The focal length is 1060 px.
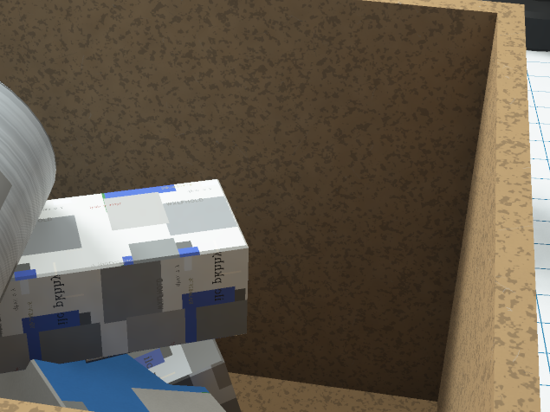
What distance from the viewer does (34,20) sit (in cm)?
45.9

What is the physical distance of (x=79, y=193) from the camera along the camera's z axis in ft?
1.668

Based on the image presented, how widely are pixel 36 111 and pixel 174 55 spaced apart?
0.075 m

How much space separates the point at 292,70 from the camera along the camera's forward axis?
1.479 feet

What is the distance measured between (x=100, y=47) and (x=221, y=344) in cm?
17.3

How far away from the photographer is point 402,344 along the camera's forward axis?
52.7 cm

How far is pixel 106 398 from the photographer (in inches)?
14.03

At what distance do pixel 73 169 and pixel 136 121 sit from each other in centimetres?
4.4

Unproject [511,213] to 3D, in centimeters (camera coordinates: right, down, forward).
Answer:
(6.9, 0.2, 30.6)

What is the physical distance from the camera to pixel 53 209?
37.5 cm

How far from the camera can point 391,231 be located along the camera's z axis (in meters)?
0.489

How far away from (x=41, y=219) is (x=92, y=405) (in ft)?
0.224

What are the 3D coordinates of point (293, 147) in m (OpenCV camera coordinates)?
(0.008, -0.026, 0.472)

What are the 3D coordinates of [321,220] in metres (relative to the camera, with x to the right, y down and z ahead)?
(0.022, 0.007, 0.492)

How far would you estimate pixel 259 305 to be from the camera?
0.529 meters

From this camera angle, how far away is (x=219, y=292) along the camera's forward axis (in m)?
0.368

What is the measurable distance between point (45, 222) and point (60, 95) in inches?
4.90
